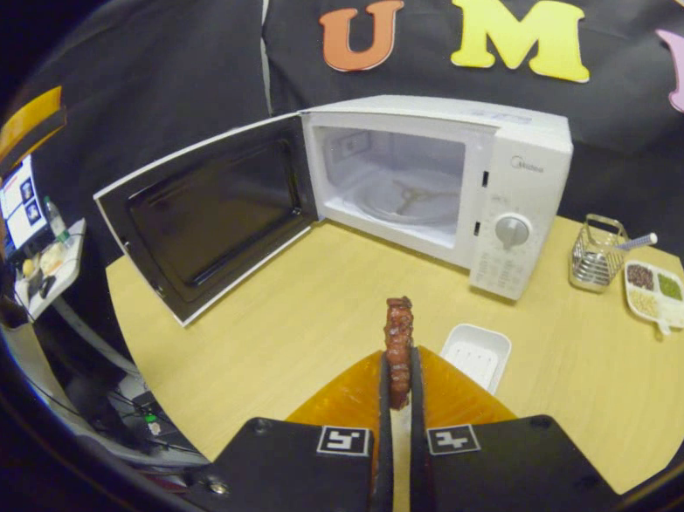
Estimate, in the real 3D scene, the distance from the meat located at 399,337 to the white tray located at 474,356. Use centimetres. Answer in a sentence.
In the real scene, the meat located at 399,337 and the white tray located at 474,356 are separated by 20.3 cm, point to point.

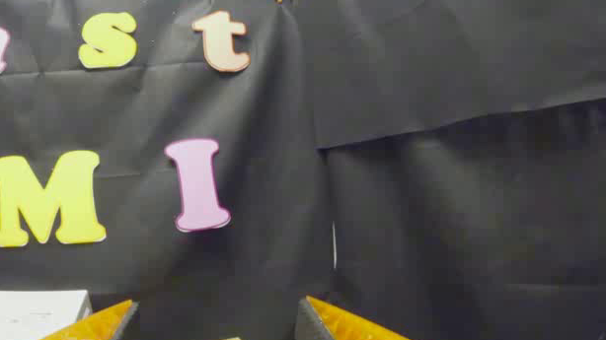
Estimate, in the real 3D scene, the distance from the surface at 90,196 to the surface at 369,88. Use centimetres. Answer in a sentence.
In the real scene, the surface at 90,196 and the surface at 369,88 are separated by 91.4 cm, point to point.

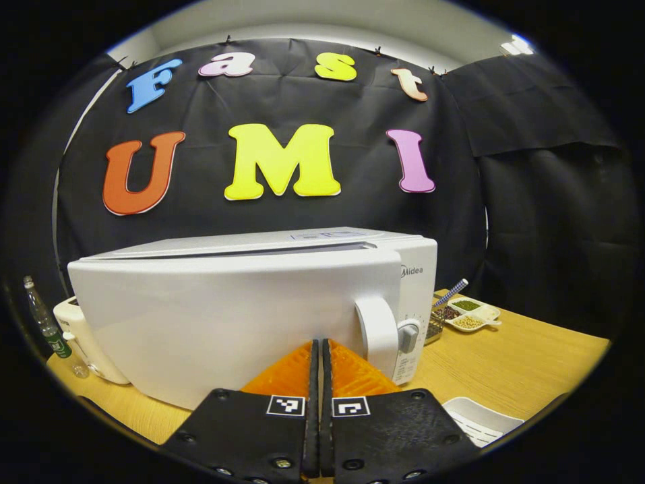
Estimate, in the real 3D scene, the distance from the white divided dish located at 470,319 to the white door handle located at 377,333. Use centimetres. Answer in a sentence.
In the real scene, the white divided dish located at 470,319 and the white door handle located at 377,333 are separated by 42.6 cm, point to point.

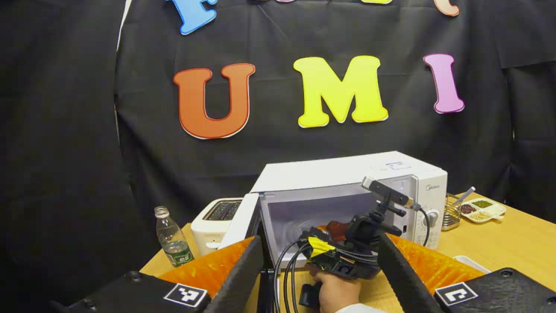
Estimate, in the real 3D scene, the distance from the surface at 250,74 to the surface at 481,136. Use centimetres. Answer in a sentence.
In the real scene, the surface at 250,74 and the surface at 481,136 are separated by 108.9 cm, point to point.

